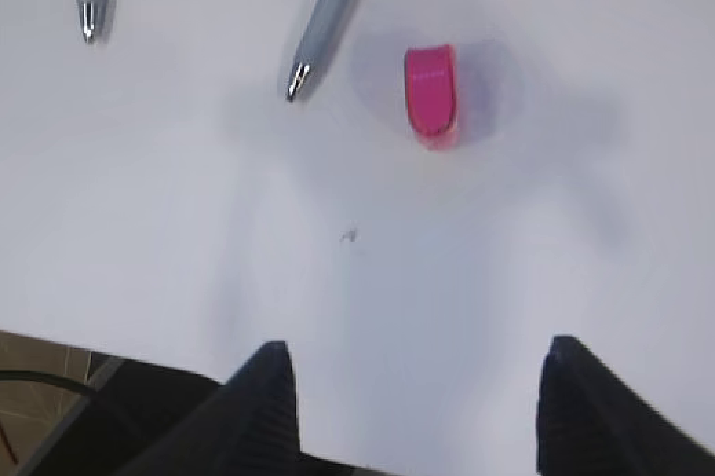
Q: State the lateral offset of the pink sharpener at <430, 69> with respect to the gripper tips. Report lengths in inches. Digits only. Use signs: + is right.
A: 0.4
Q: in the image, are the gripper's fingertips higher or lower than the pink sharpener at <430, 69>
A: lower
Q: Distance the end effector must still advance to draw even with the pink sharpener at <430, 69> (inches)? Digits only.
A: 6.1
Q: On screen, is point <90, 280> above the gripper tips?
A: yes
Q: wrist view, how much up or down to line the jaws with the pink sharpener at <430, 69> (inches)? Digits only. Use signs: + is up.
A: 0.7
